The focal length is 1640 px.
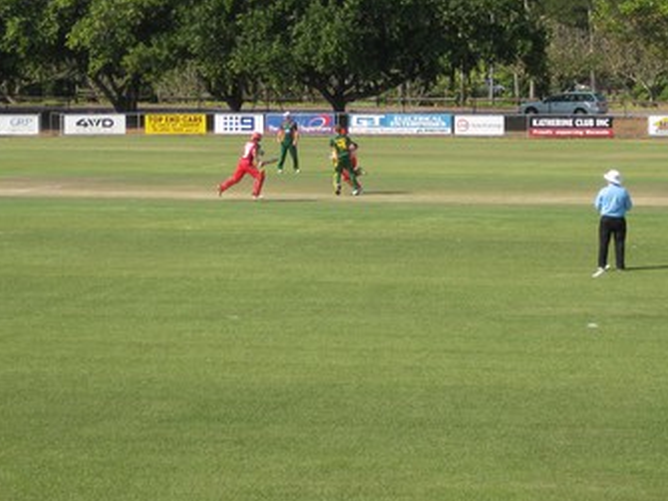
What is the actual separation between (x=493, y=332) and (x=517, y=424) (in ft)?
17.7

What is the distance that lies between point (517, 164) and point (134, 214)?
2381cm

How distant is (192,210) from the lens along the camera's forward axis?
126ft

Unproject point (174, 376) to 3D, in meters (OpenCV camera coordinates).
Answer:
(-1.69, 1.33, 17.50)

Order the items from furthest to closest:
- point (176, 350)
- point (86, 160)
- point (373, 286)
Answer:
point (86, 160)
point (373, 286)
point (176, 350)

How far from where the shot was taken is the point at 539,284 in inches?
986

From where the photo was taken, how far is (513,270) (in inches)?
1053

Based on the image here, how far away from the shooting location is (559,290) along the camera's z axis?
24316 mm

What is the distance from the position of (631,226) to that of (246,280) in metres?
11.4

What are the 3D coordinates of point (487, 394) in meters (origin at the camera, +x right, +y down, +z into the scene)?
(1.54, 1.44, 16.51)

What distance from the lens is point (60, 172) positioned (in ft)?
173

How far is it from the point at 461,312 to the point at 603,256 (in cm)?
490

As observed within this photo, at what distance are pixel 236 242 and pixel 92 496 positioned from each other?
61.2 ft

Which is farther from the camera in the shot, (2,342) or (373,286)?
(373,286)

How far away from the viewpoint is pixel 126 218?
36.4 meters

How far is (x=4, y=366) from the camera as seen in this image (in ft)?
59.6

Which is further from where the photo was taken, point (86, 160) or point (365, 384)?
point (86, 160)

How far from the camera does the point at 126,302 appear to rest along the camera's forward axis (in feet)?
76.0

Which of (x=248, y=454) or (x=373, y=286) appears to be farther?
(x=373, y=286)

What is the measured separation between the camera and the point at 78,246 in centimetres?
3052

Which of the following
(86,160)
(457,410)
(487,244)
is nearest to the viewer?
(457,410)

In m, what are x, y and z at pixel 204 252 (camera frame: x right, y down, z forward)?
(-2.32, 0.03, 29.42)

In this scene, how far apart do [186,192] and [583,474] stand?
104 ft
